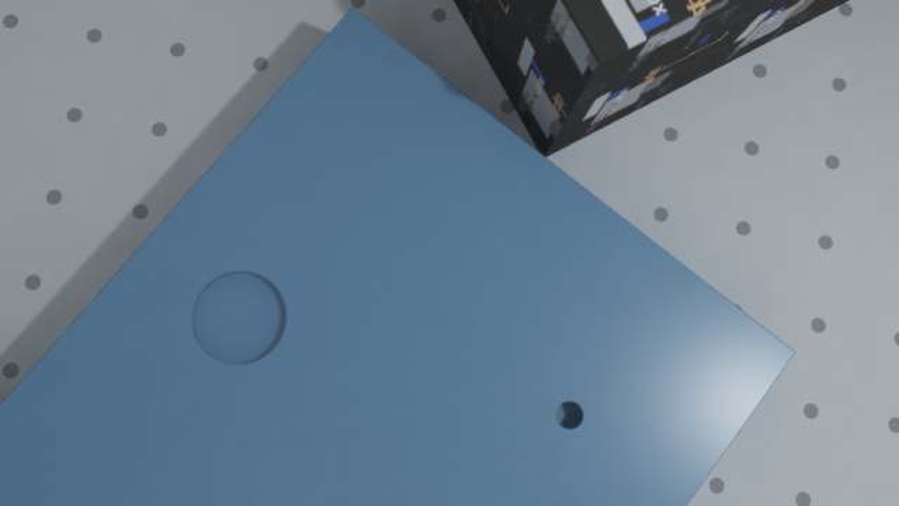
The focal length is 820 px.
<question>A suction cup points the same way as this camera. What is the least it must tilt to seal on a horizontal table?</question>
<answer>10°.</answer>
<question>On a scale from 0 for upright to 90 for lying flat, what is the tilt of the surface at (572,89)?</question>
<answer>0°.</answer>
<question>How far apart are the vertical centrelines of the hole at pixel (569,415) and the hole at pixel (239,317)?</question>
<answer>12 cm.</answer>
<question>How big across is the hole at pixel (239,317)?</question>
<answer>3 cm.</answer>
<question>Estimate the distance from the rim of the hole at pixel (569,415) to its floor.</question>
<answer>1 cm.</answer>
